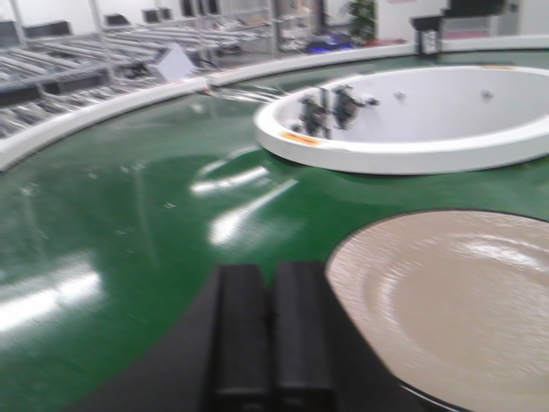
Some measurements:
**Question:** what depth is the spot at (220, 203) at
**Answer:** 555 mm

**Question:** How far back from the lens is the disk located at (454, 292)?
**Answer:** 309 mm

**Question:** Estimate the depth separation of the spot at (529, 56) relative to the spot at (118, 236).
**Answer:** 755 mm

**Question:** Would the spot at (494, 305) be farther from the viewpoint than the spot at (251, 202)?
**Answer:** No

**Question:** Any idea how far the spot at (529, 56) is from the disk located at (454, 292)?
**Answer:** 1234 mm

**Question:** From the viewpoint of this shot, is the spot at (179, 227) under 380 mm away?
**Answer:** No

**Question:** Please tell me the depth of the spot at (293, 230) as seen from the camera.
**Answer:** 466 mm

